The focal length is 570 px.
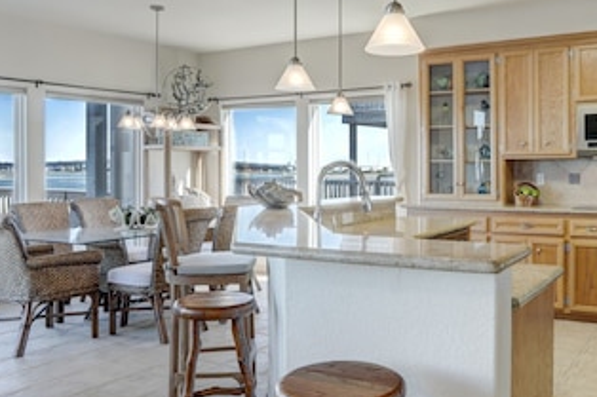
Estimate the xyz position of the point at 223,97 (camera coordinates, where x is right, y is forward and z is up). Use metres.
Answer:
(-0.89, 7.42, 1.28)

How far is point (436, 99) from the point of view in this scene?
538 cm

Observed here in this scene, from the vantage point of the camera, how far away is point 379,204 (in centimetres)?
339

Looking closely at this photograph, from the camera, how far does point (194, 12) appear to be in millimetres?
5519

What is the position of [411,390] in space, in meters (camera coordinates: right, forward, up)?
(0.33, 1.65, -0.55)

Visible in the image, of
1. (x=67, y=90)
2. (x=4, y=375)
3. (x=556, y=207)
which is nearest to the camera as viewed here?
(x=4, y=375)

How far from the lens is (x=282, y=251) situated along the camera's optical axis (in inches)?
69.4

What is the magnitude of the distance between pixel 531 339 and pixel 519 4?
4.03 meters

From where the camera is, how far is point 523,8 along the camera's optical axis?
16.0 feet

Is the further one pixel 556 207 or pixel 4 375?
pixel 556 207

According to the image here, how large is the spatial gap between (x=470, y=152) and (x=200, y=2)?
9.11ft

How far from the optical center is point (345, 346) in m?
1.80

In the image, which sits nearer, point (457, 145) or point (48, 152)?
point (457, 145)

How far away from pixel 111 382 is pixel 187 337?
2.70 ft

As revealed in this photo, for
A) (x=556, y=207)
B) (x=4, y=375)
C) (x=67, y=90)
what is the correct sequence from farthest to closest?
1. (x=67, y=90)
2. (x=556, y=207)
3. (x=4, y=375)

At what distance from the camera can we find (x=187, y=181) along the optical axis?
751 centimetres

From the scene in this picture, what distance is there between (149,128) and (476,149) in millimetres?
3118

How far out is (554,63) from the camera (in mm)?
4551

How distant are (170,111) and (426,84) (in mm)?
2377

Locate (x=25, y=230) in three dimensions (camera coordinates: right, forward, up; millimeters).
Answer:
(-2118, 5086, -237)

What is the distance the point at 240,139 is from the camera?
754 cm

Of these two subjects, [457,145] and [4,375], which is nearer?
[4,375]

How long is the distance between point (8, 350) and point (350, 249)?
12.0ft
